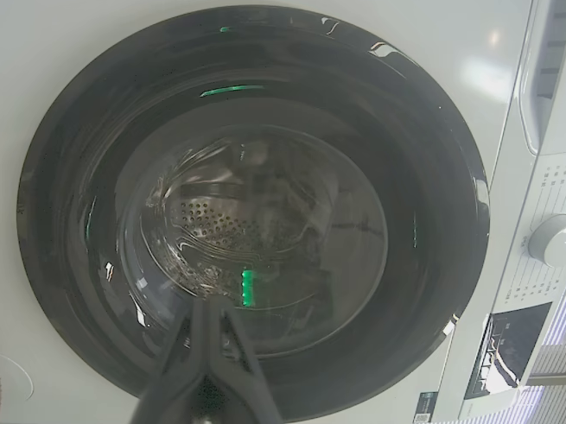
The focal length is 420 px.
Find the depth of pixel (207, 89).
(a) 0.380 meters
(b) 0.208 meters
a
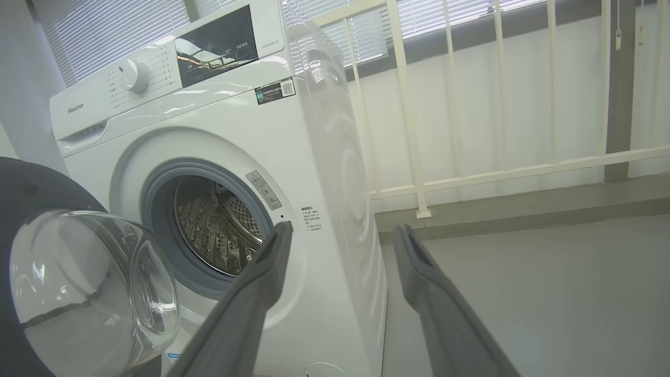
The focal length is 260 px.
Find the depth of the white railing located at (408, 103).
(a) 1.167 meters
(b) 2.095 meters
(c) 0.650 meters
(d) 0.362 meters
a
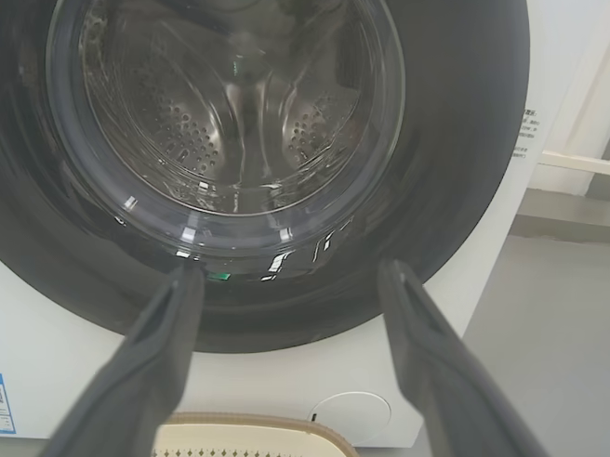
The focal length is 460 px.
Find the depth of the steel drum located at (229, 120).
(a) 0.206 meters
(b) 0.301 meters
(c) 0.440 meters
c
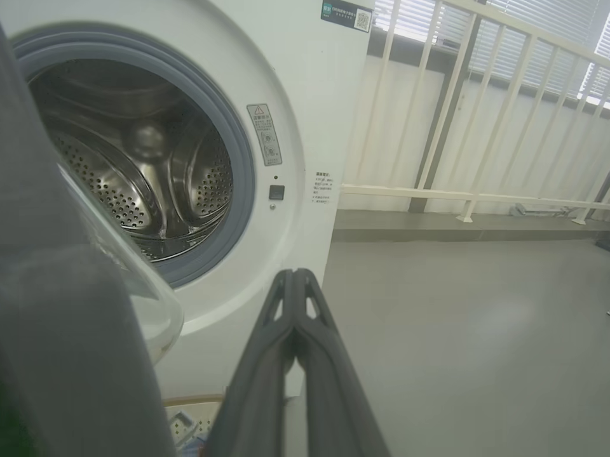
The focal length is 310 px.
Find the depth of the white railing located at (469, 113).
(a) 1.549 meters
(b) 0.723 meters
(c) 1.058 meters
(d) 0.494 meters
a
